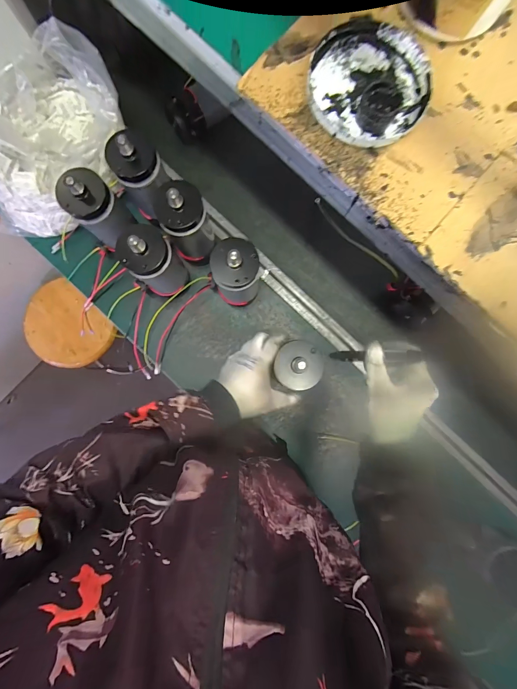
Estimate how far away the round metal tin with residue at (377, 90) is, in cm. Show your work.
Edge pixels: (369, 16), (369, 148)
Physical size ≈ 12.9 cm
Size in pixels = 148 - 16 = 132 px
Focal length ≈ 320 px
Depth = focal length · physical size / size in pixels = 320 · 12.9 / 132 = 31.3 cm
